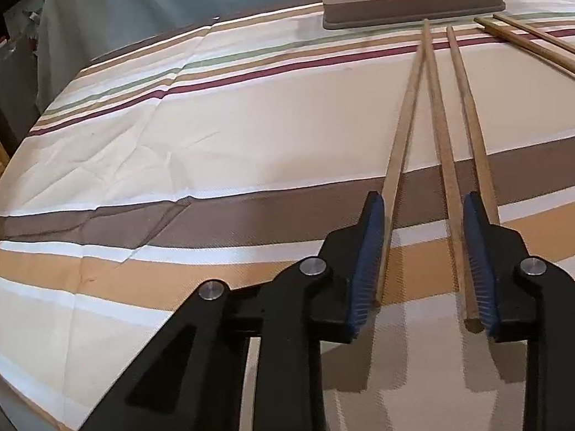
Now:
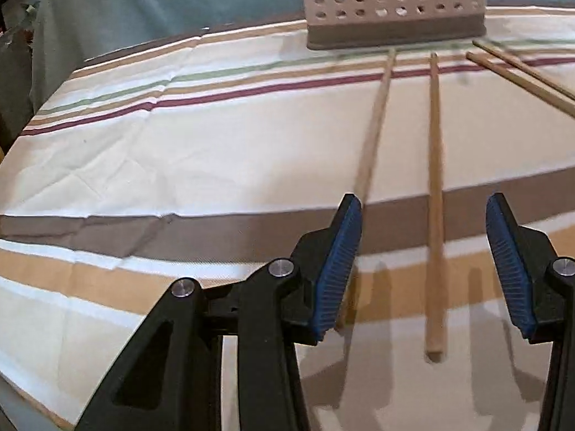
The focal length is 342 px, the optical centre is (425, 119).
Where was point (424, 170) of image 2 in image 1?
[461, 136]
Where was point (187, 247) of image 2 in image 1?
[206, 231]
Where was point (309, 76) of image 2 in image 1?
[326, 54]
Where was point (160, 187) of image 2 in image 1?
[174, 171]
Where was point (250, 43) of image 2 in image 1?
[263, 27]
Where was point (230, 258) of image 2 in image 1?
[255, 240]
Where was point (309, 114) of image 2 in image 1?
[332, 88]
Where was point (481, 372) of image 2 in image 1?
hidden
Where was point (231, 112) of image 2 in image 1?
[249, 91]
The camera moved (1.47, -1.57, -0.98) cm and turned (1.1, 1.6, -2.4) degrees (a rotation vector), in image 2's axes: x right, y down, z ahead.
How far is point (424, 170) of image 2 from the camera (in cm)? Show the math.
In image 1: (461, 136)
Lens distortion: small
With the camera's turn undone = (461, 136) rotated by (-1.1, -1.6, 2.4) degrees = (451, 144)
Parallax in x = 451 - 424 = 27 px
Pixels from centre = 451 - 425 = 26 px
Depth = (focal length · move right - pixels from centre · move ahead) / parallax = (342 · 1.47 - 26 · (-0.98)) / 27 = (502.74 - (-25.48)) / 27 = 528.22 / 27 = 19.6 cm
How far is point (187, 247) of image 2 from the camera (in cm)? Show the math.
In image 1: (206, 231)
Lens distortion: too large to triangulate
Estimated depth ≈ 13.7 cm
